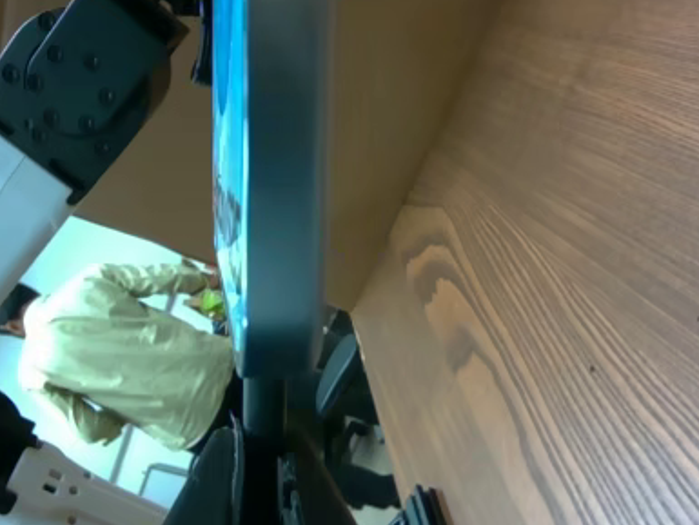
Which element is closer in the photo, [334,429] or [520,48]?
[520,48]

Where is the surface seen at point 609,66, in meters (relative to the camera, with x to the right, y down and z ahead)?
(0.209, -0.161, 0.509)

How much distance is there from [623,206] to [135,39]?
0.365 m

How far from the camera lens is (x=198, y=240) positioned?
812mm

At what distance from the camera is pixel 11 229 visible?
234 mm

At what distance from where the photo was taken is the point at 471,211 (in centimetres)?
65.4

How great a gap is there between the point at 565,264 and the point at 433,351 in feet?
0.664

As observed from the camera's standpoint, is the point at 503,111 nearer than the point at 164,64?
No

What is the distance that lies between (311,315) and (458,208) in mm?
652

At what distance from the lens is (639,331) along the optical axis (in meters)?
0.403

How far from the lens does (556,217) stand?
51.4 centimetres

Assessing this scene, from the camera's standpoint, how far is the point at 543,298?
1.648 ft

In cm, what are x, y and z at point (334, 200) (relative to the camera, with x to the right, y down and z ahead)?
(-2.3, -8.6, 82.6)

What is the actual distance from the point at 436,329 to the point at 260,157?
2.029ft

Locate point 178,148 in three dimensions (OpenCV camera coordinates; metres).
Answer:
(-0.223, -0.149, 0.740)

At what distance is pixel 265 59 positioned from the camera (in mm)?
46

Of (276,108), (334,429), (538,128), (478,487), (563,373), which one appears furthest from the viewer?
(334,429)

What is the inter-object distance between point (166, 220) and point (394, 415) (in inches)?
15.46

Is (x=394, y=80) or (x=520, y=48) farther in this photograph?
(x=394, y=80)

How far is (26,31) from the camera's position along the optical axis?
0.202 m

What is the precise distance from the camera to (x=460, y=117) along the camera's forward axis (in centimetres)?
75.3

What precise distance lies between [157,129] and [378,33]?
30.2 cm

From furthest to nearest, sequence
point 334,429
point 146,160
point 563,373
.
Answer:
point 334,429
point 146,160
point 563,373
